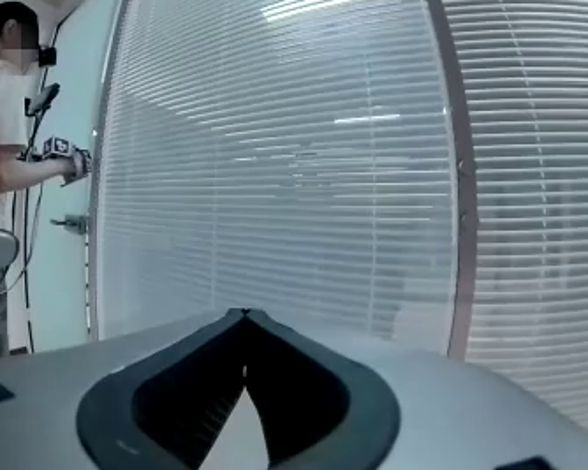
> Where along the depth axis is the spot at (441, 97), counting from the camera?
33.8 cm
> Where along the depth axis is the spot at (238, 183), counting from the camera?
46.2 cm
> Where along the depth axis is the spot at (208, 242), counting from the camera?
49.3 cm
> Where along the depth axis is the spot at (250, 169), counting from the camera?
45.2 cm
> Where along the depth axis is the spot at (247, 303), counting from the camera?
47.7 cm
